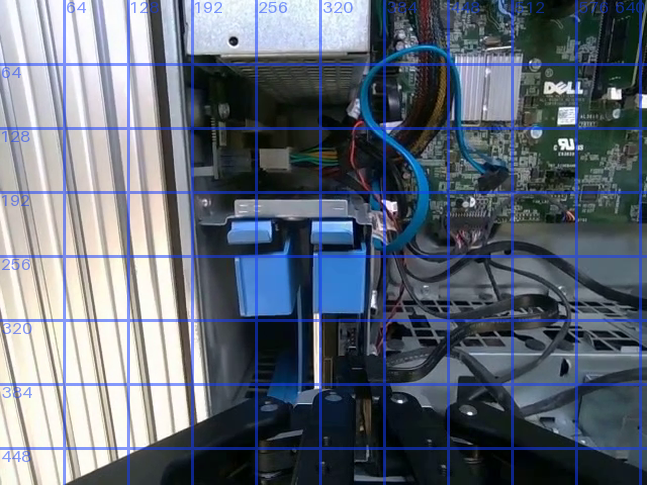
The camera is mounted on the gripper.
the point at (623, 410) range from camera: 19 centimeters
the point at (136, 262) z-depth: 33 centimeters
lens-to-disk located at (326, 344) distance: 17 centimeters
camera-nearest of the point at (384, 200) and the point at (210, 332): The point at (210, 332)
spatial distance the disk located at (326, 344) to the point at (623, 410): 15 centimeters
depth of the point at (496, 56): 26 centimeters
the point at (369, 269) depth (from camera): 16 centimeters
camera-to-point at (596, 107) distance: 27 centimeters
